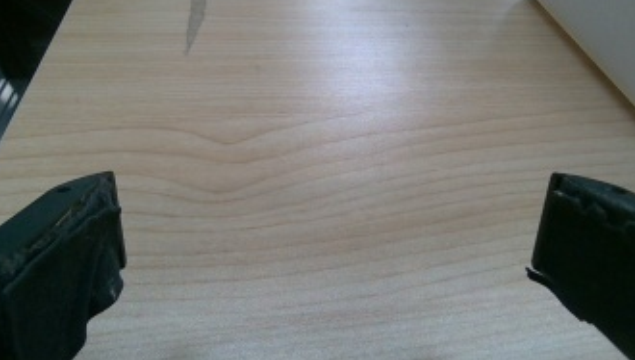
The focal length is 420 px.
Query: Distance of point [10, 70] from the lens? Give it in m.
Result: About 1.143 metres
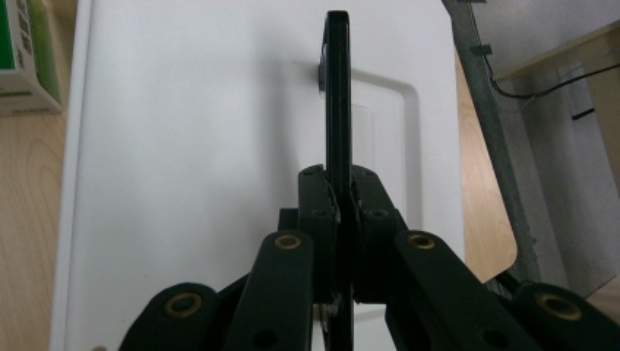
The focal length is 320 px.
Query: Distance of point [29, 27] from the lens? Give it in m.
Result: About 0.210 metres
